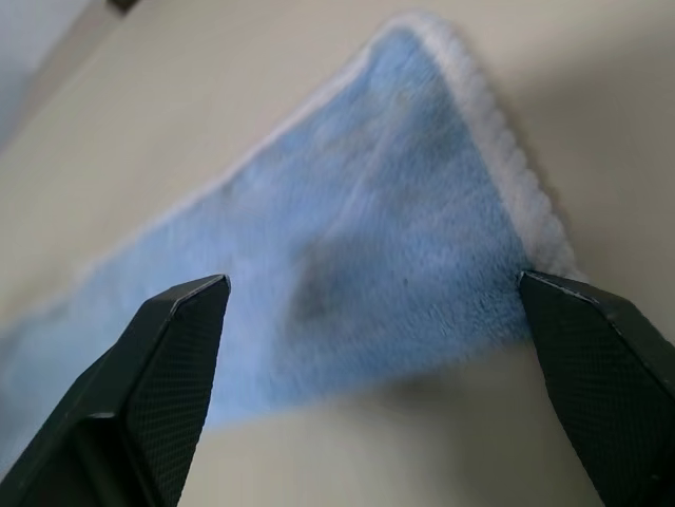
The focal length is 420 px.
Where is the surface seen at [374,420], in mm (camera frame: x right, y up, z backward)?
(12, -45, -112)

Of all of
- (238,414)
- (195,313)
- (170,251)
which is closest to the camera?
(195,313)

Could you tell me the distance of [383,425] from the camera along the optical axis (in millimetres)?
110

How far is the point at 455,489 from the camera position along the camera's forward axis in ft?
0.306

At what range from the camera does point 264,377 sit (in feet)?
0.461

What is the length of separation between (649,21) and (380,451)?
12.9cm

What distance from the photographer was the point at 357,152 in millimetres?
141

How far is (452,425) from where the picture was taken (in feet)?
0.321

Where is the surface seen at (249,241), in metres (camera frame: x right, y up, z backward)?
(-0.033, 0.005, -0.168)

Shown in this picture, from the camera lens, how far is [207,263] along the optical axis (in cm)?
18.3

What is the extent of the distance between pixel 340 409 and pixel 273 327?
0.121 ft

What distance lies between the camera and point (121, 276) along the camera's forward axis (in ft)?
0.780

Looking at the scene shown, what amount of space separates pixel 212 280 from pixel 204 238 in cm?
10.3

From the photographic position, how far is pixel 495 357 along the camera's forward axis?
0.314 ft

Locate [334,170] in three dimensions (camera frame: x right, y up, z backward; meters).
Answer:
(0.001, 0.029, -0.147)

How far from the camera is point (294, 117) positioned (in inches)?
6.98

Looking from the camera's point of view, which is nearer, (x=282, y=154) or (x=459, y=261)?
(x=459, y=261)

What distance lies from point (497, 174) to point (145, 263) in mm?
185

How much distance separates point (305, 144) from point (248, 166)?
0.036 m

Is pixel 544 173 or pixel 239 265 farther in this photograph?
pixel 239 265

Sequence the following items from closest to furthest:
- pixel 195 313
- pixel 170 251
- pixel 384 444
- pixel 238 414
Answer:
pixel 195 313
pixel 384 444
pixel 238 414
pixel 170 251

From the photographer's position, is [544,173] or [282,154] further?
[282,154]
